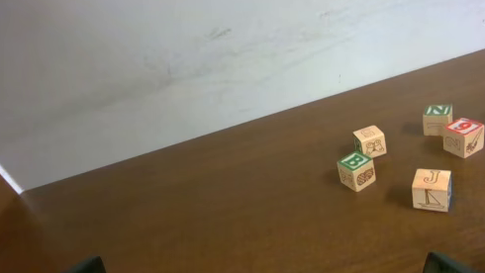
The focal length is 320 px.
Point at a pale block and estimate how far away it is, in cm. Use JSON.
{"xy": [432, 180], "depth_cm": 30.4}
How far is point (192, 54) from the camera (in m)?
0.561
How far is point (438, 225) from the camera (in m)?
0.297
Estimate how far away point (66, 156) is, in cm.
64.5
